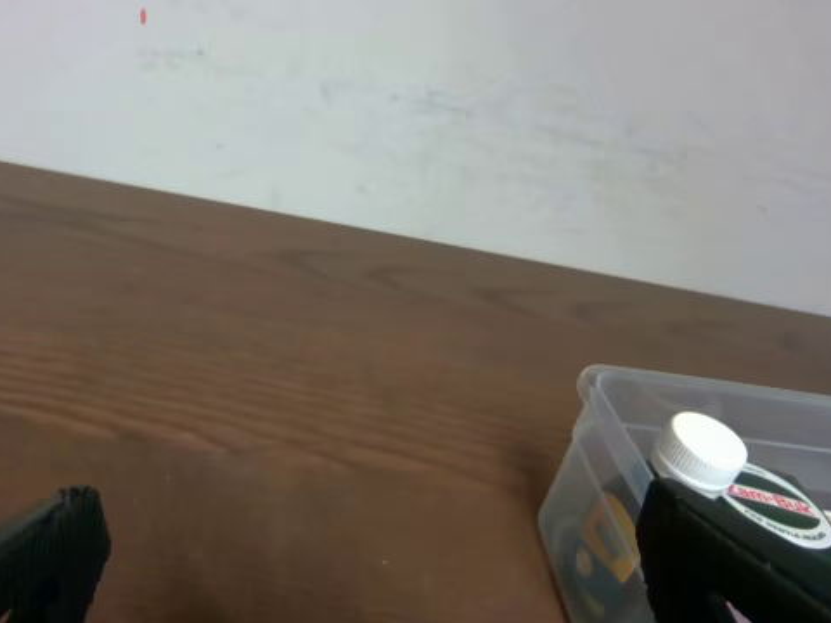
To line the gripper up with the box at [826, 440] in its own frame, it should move 26.1 cm right and 12.8 cm down.
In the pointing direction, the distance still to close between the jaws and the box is 17.7 cm.
